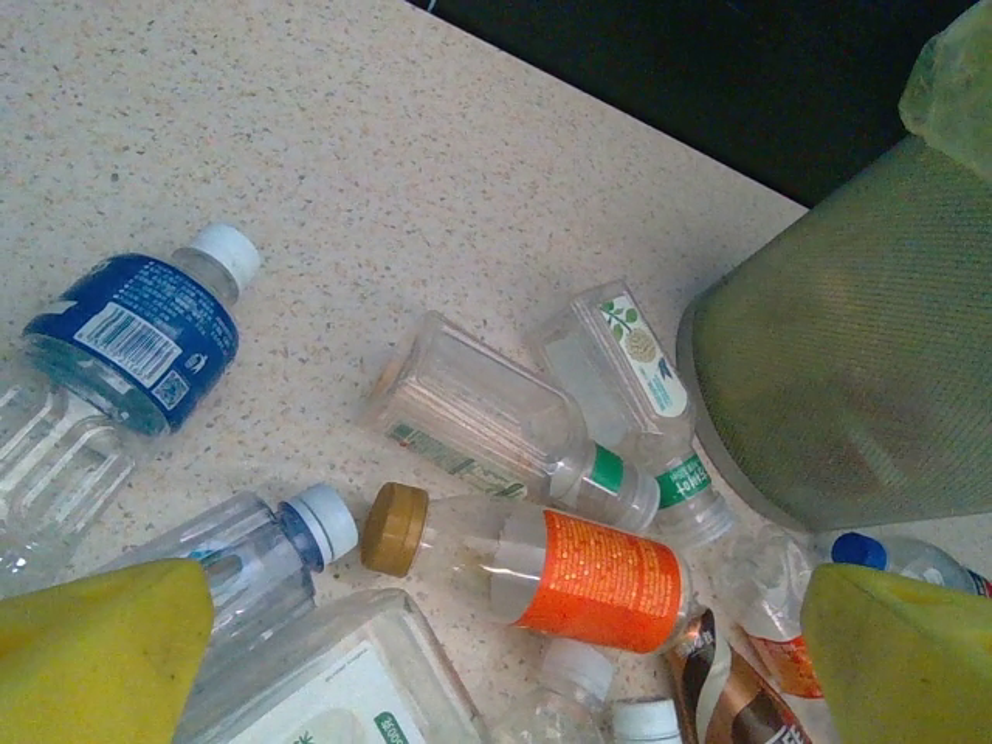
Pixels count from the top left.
- If you cropped rows off the bottom of the photo one at a time, which of the blue-labelled white-capped bottle at pixel x=140, y=334 or the orange label at pixel x=580, y=575 would disappear first?
- the orange label
- If this image had been mistakenly mirrored left-to-right, on which side of the orange label at pixel x=580, y=575 would the blue-labelled white-capped bottle at pixel x=140, y=334 appear, right or left?
- right
- Should a hand pushing the blue-labelled white-capped bottle at pixel x=140, y=334 toward the gripper rest on its left side, camera's view?
- yes
